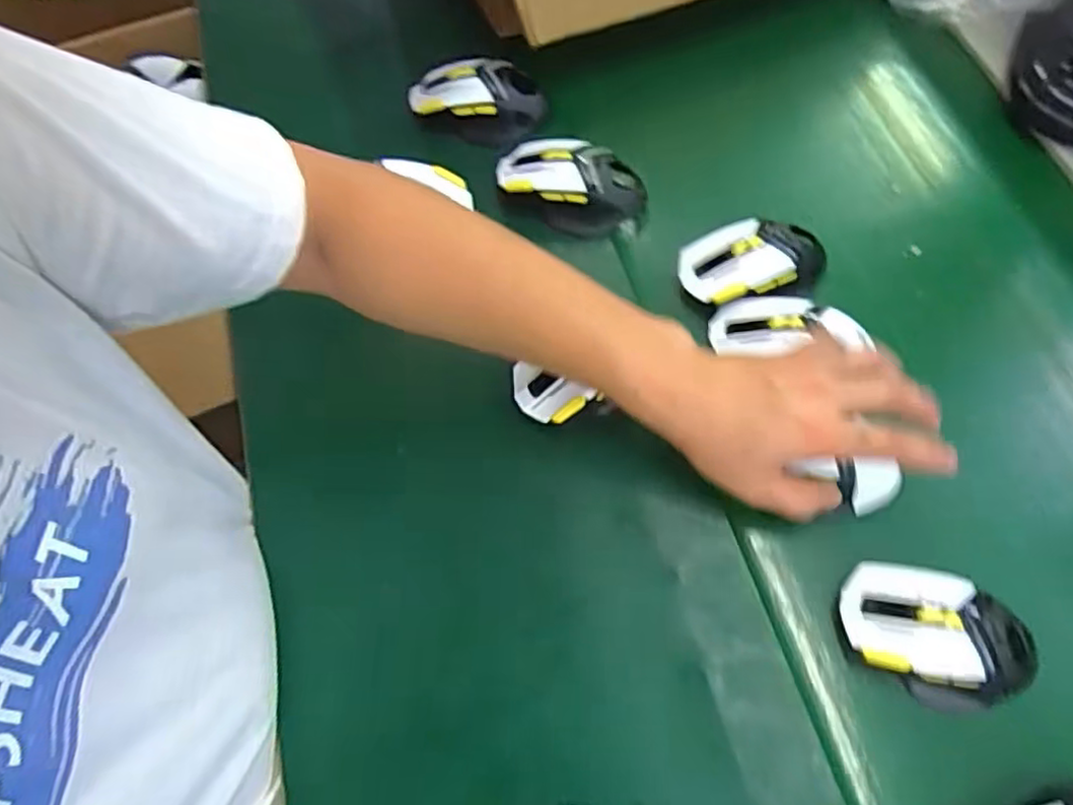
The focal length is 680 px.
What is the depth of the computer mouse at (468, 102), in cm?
59.8
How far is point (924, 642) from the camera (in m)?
0.397
